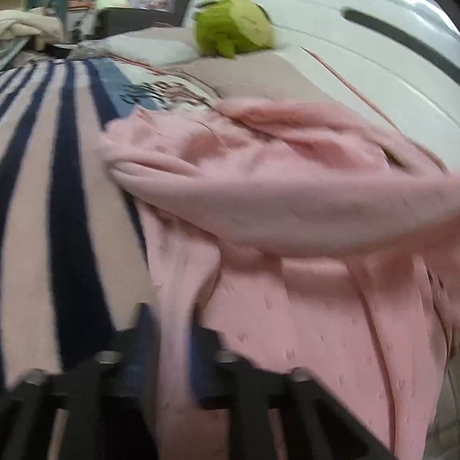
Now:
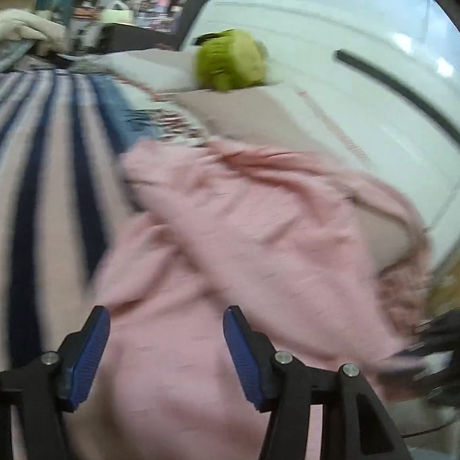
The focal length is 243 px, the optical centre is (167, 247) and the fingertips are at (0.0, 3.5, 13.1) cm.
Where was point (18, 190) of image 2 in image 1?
out of view
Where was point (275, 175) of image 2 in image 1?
[295, 133]
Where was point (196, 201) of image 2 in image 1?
[200, 173]
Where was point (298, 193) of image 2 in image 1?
[324, 154]
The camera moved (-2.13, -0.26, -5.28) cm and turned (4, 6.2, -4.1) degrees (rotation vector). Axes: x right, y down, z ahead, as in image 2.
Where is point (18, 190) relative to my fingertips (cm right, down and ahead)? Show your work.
Match in image 1: out of view, so can't triangulate
Estimated depth ~ 23.0 cm
Right of the camera ~ -16.8 cm
Down from the camera ~ -6.5 cm
From the fingertips = (right, down, depth) - fingertips = (-16.8, -6.5, 23.0) - (0.0, 3.5, 13.1) = (-16.8, -10.0, 9.9) cm
Would closing now pinch that exact spot? no
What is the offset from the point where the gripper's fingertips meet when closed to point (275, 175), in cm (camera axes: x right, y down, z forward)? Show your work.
Match in image 1: (295, 133)
Lens distortion: too large to triangulate
Estimated depth ~ 30.5 cm
Right of the camera ~ 15.0 cm
Down from the camera ~ -10.1 cm
From the fingertips = (right, down, depth) - fingertips = (15.0, -10.1, 30.5) - (0.0, 3.5, 13.1) = (15.0, -13.6, 17.4) cm
Would closing now pinch that exact spot? no
